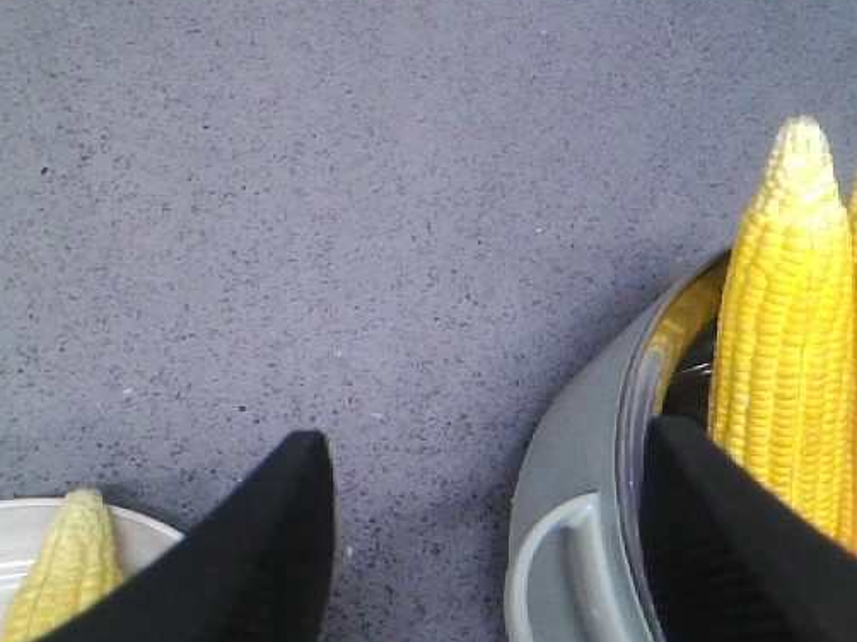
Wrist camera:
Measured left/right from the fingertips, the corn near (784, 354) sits 4in right.
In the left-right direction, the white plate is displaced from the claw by 7in left.
